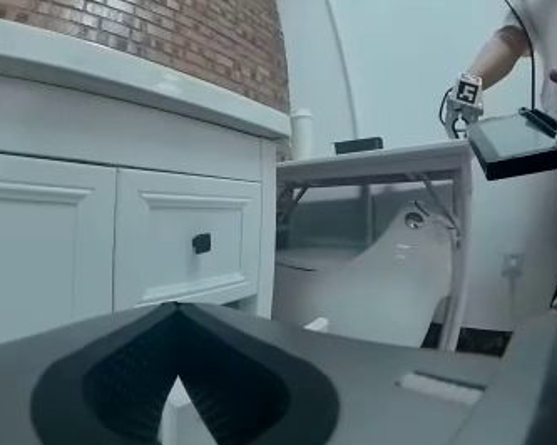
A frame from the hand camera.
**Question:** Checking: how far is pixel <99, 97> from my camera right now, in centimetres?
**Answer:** Approximately 23.7cm

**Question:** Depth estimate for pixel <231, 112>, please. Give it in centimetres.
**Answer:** Approximately 38.5cm

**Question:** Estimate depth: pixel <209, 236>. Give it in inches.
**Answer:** Approximately 15.2in

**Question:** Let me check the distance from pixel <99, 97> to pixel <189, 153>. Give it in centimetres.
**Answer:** Approximately 16.0cm

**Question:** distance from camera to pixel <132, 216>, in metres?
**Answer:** Approximately 0.292m

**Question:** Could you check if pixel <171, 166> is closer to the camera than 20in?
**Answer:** Yep

